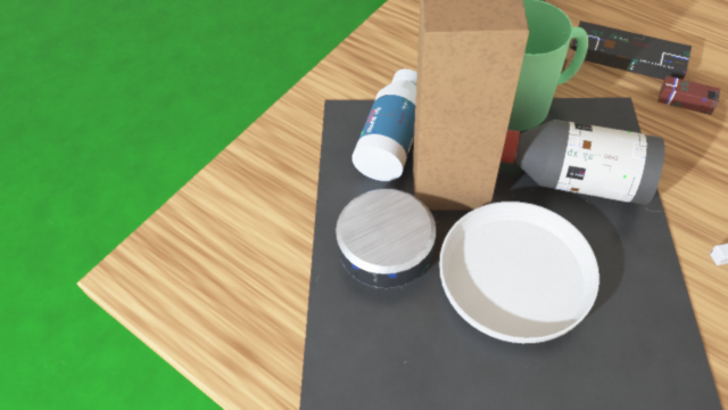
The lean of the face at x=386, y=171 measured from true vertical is 0 deg.
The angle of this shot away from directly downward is 35 deg.
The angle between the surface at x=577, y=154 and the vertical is 55 deg.
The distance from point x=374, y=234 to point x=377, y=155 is 3.3 inches.
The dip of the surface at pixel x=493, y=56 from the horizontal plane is 90 deg.
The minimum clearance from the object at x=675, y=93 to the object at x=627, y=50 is 0.5 inches.
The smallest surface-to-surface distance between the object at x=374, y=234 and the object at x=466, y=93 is 0.2 inches.
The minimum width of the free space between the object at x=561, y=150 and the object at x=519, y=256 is 1.0 inches.
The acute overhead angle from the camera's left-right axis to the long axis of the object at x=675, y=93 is 22 deg.
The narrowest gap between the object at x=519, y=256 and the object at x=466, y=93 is 0.3 inches.
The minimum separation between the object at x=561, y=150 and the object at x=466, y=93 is 0.4 inches.
